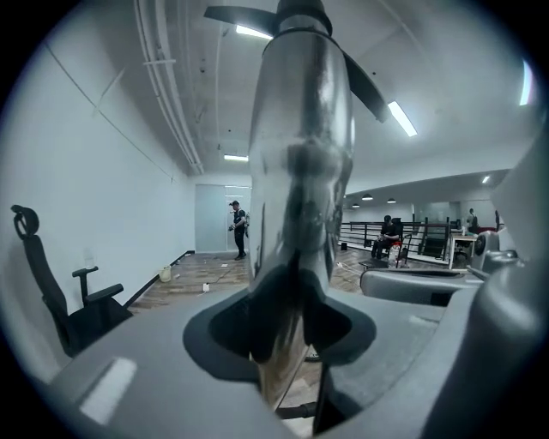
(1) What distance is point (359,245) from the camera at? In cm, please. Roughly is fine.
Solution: 460 centimeters
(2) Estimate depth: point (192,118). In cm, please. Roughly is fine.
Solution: 215 centimeters
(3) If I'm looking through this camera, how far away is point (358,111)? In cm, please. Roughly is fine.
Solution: 232 centimeters
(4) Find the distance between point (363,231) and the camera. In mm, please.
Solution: 4560 millimeters
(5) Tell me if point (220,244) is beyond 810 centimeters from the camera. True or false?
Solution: False
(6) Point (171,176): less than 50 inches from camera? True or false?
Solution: False
